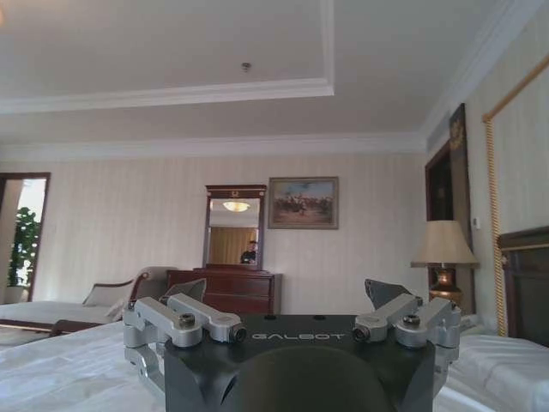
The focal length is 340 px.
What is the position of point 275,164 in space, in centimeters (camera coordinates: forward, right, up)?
(401.5, 5.5, 52.2)

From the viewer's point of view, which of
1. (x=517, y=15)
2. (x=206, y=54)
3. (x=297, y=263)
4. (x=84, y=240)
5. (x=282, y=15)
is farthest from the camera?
(x=84, y=240)

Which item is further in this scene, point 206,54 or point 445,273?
point 206,54

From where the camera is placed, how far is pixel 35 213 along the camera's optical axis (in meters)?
4.645

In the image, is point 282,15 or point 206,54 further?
point 206,54

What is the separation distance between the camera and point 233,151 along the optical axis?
413.8 cm

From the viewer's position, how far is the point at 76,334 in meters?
1.508

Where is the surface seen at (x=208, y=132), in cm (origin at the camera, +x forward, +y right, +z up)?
(396.6, -73.4, 89.2)

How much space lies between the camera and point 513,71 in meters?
1.863

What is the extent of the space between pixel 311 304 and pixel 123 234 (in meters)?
2.475

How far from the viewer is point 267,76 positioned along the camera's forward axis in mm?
2970

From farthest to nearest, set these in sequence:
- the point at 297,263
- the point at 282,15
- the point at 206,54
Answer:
1. the point at 297,263
2. the point at 206,54
3. the point at 282,15

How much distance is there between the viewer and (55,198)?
4.481 meters

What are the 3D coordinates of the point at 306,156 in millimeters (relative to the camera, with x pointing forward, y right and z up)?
(3962, 417, 607)

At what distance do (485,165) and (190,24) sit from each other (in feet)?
7.250

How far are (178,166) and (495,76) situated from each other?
11.031ft

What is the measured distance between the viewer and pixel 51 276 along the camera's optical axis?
14.063ft

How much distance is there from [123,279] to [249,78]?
2.823 m

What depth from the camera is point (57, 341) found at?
1.380 meters

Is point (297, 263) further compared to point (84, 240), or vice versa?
point (84, 240)

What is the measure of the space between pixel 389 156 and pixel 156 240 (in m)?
2.935

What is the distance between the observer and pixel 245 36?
2444 mm

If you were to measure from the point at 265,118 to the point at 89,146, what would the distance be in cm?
254.2
